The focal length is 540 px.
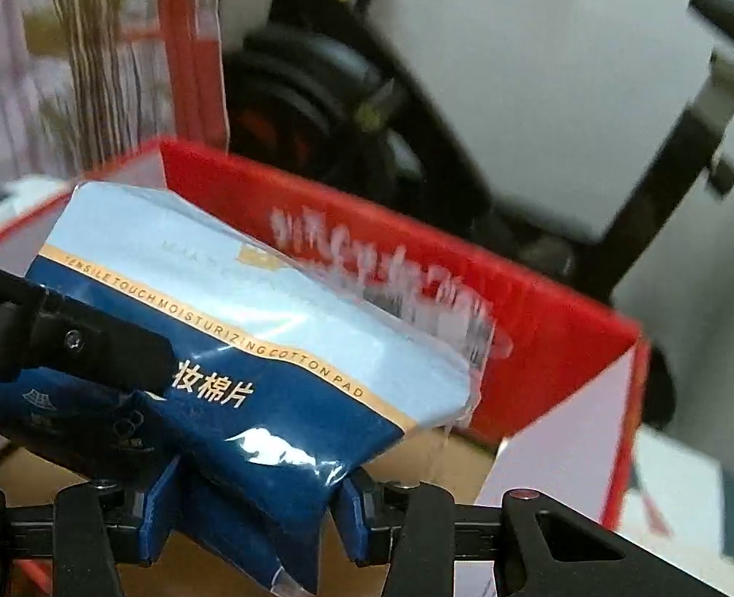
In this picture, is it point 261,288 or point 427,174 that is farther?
point 427,174

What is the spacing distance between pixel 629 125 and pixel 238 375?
943 mm

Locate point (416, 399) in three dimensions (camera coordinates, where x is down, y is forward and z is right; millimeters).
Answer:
(26, 143, 13)

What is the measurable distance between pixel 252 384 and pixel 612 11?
930mm

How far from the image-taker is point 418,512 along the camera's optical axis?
88 mm

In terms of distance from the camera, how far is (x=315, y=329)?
15.0cm

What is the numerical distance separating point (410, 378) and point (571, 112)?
905 mm

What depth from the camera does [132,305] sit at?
0.477 ft

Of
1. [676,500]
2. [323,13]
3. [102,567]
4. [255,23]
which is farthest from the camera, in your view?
[255,23]

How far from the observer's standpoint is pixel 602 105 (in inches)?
33.99

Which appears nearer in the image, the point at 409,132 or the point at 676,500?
the point at 676,500

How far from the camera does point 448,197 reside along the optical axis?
799 mm

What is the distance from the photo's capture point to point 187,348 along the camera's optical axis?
13.9 cm

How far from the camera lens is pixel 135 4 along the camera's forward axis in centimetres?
53.2

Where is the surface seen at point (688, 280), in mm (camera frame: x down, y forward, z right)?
(-43, 958, 650)

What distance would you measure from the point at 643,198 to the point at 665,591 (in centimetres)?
70.4

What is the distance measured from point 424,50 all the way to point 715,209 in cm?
61.9

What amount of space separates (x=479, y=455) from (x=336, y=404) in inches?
8.34

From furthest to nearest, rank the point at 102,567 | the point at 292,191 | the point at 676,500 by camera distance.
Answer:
the point at 676,500
the point at 292,191
the point at 102,567

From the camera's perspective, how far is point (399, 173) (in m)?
0.84

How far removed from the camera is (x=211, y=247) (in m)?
0.17

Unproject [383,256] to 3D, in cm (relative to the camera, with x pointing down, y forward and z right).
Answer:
(-2.2, 28.7, 0.9)

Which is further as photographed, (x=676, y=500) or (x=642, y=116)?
(x=642, y=116)
